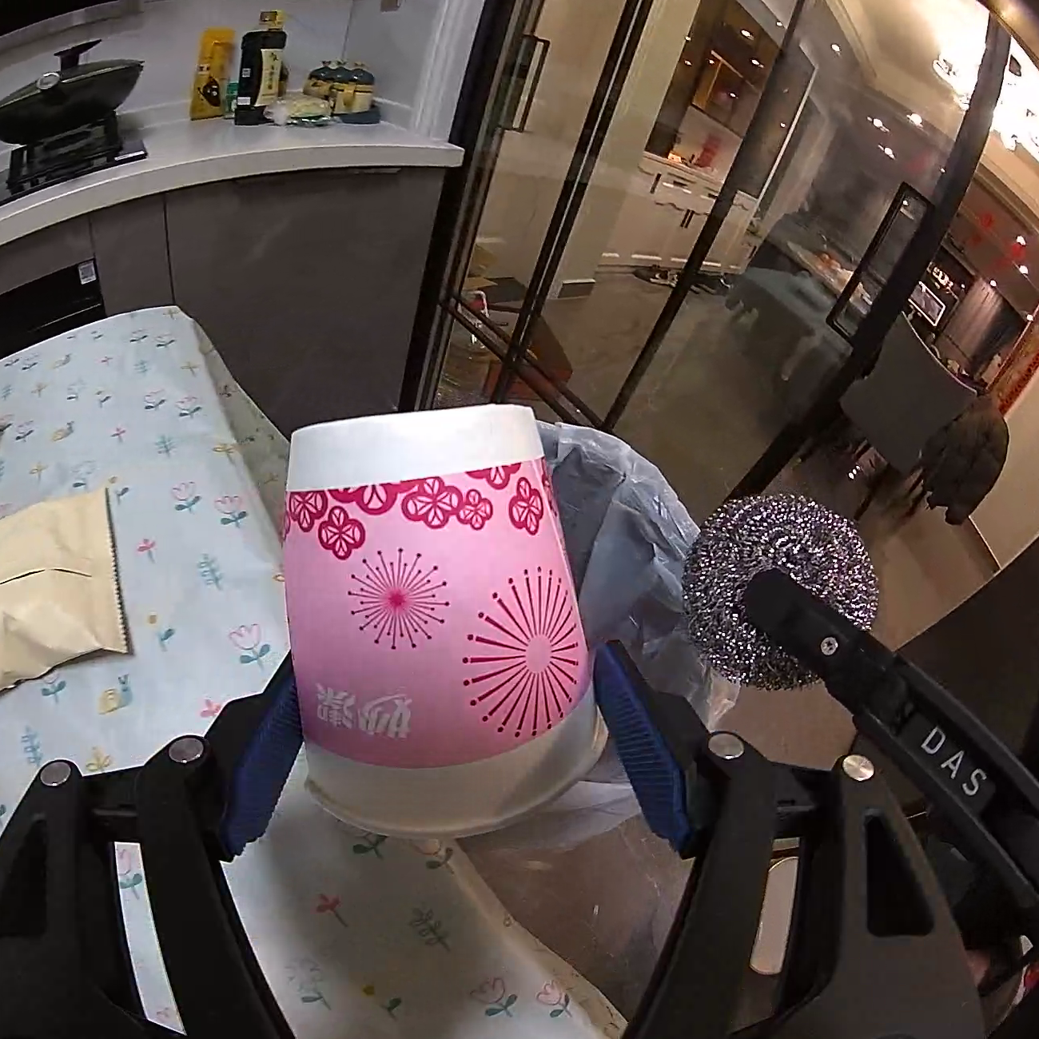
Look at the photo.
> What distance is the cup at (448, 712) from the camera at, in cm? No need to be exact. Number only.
8
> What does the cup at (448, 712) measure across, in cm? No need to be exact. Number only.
6
